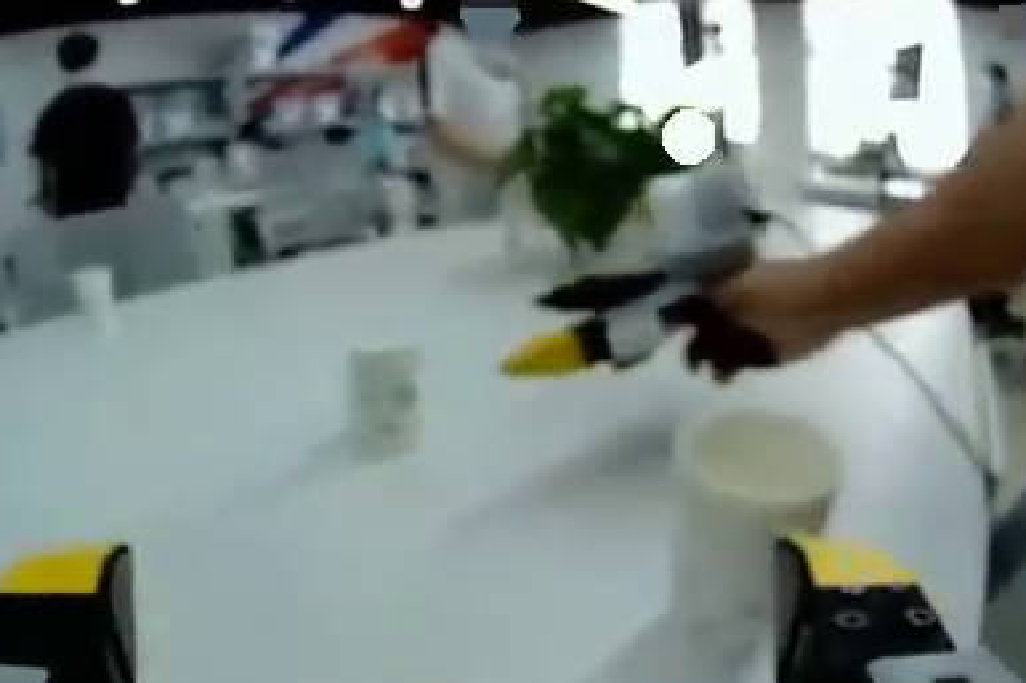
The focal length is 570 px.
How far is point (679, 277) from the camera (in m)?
0.347
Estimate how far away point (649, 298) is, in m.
0.343
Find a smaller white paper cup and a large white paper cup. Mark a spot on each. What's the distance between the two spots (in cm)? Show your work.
Smaller white paper cup: at (384, 391), depth ~ 41.4 cm
Large white paper cup: at (753, 503), depth ~ 17.2 cm
Gap in the image plane ~ 15.3 cm
Depth gap = 41.4 - 17.2 = 24.2 cm
Total distance = sqrt(gap in the image plane**2 + depth gap**2) = sqrt(15.3**2 + 24.2**2) = 28.6 cm
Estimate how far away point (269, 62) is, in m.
5.053
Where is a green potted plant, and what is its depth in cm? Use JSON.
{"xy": [591, 163], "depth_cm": 75.9}
